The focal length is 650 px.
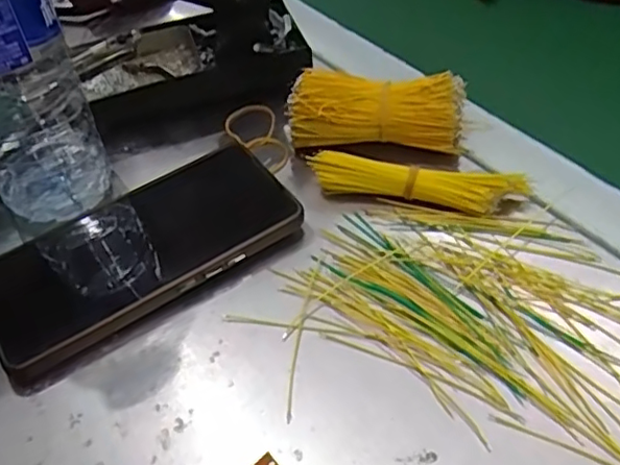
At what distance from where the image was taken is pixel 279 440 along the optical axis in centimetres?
27.0

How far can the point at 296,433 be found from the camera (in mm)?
272

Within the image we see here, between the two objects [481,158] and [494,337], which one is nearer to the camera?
[494,337]

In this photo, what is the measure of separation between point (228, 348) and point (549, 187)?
7.51 inches

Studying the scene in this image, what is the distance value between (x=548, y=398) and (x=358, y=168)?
0.501 feet

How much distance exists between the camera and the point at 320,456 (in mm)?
265

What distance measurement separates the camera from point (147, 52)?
469 mm

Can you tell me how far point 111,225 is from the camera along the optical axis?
38.9 cm

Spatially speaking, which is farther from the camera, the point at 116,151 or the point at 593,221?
the point at 116,151

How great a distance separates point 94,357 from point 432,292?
0.547 ft

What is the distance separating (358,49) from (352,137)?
0.16 m

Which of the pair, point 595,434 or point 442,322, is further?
point 442,322

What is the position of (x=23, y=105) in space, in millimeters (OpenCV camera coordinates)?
(-152, -67, 344)

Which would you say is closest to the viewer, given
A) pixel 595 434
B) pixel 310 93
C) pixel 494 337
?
pixel 595 434

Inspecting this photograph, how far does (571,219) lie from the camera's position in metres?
0.34

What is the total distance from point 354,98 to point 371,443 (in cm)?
19.6

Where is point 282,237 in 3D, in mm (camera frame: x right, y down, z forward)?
(-15, 2, 341)

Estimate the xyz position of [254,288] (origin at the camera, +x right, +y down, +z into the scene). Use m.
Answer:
(-0.028, 0.028, 0.328)

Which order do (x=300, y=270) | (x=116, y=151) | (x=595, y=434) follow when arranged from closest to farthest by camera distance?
(x=595, y=434)
(x=300, y=270)
(x=116, y=151)

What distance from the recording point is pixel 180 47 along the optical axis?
46.4 centimetres

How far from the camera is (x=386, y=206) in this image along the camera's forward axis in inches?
13.98

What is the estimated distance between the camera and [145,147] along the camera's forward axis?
428 millimetres

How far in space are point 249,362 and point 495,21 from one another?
371mm
